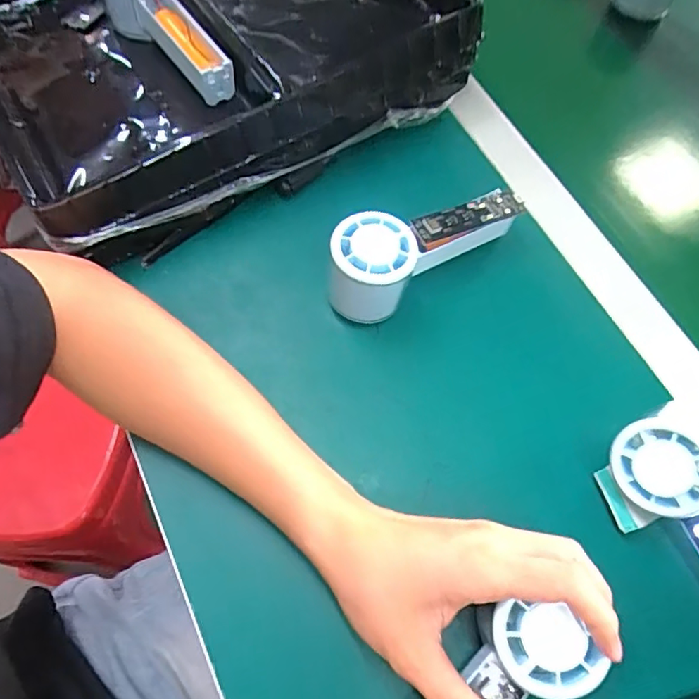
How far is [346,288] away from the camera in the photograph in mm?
404

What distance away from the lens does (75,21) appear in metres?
0.47

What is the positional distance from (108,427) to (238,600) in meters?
0.34

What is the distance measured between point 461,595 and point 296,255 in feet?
0.88

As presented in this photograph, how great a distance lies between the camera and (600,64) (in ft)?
2.13

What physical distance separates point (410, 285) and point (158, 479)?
8.62 inches

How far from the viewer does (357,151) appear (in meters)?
0.47

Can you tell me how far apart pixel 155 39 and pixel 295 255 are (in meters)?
0.21

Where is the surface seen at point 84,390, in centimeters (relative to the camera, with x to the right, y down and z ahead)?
(-15.8, 2.4, 32.7)

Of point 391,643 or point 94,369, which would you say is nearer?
point 391,643

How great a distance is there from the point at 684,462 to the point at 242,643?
0.28m

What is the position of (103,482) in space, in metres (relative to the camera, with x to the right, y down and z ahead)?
(-0.303, 0.164, 0.672)

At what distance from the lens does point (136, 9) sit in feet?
1.43

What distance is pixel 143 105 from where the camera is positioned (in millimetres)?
443

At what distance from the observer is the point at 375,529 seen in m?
0.29

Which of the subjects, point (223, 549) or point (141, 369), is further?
point (223, 549)

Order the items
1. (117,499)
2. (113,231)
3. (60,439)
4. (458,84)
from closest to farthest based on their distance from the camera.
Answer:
(113,231) < (458,84) < (60,439) < (117,499)

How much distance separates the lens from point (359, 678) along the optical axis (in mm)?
307

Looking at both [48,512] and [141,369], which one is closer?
[141,369]

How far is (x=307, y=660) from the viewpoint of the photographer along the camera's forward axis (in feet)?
1.04

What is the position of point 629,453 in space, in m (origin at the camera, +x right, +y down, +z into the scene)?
(0.165, 0.061, 0.314)

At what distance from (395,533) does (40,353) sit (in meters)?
0.22

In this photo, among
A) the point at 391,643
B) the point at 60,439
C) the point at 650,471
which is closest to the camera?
the point at 391,643
